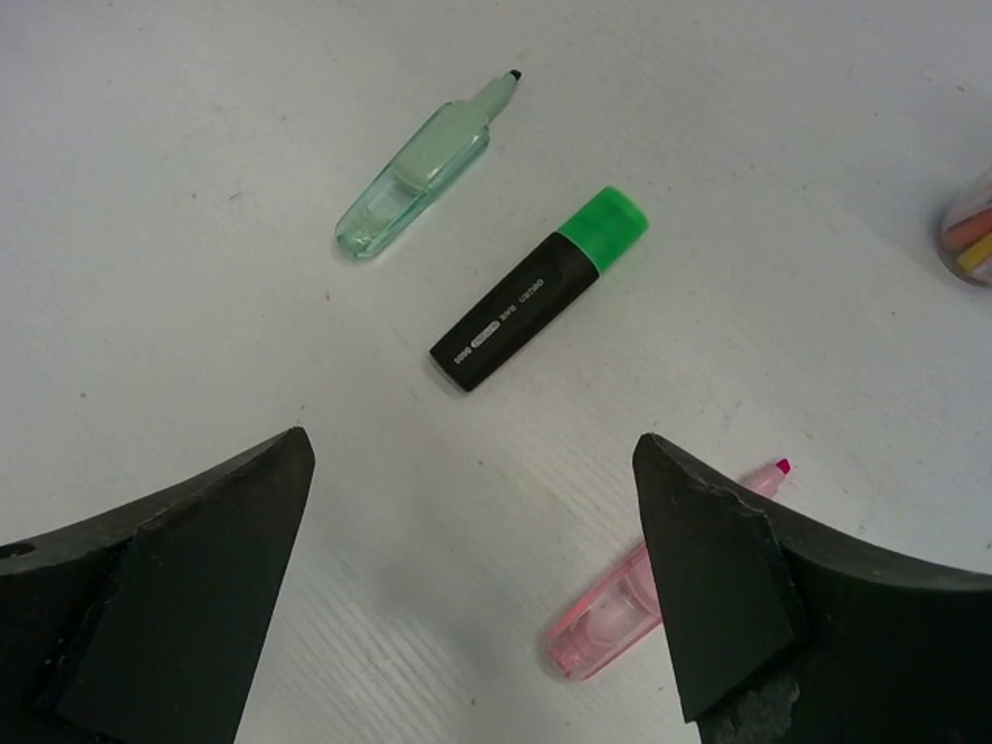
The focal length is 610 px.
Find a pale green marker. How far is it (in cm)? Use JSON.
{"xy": [453, 138], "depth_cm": 26.5}
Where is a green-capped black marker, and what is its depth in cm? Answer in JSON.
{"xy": [563, 267], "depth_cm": 24.6}
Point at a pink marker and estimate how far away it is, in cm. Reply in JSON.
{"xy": [617, 611], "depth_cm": 21.9}
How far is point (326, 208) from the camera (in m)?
0.270
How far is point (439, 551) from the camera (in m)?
0.232
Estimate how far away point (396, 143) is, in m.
0.279
